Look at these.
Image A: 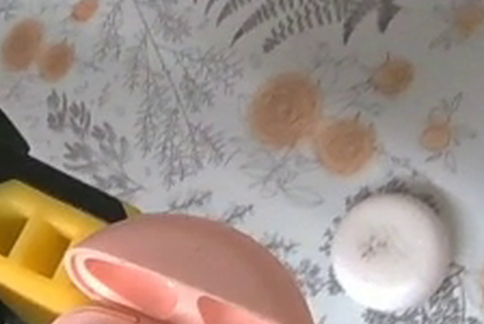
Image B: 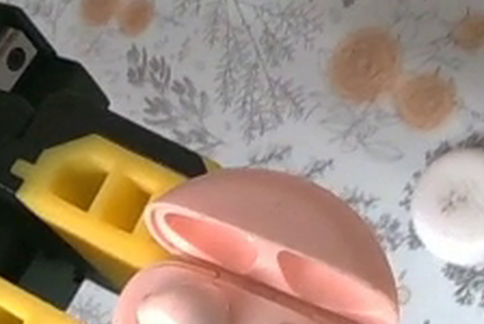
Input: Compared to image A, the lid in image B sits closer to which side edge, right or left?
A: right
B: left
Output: A
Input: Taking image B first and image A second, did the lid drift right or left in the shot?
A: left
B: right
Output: A
